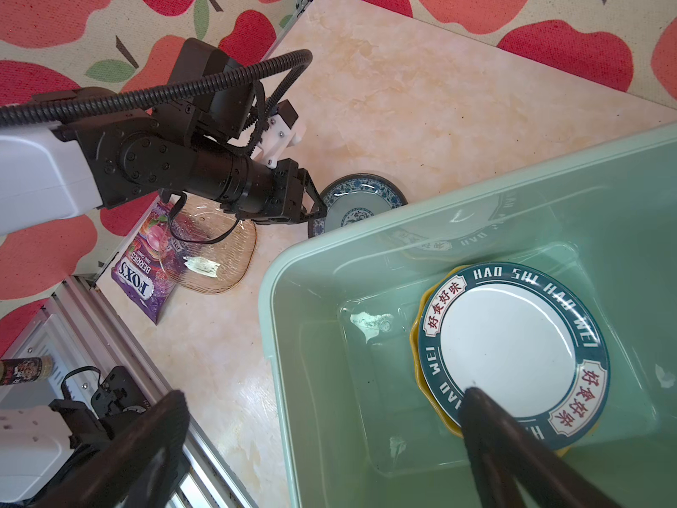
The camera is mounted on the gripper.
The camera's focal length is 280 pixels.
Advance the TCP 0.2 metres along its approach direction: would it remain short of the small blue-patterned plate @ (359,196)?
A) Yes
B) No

A)

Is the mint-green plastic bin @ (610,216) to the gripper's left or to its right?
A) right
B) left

A)

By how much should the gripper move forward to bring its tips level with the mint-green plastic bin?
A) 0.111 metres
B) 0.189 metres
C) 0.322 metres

B)

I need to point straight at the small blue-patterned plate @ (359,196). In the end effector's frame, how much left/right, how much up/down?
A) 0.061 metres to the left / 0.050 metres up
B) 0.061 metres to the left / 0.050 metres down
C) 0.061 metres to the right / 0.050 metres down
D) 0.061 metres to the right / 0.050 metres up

C)

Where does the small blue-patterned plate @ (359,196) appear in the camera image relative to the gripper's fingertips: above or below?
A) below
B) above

B)

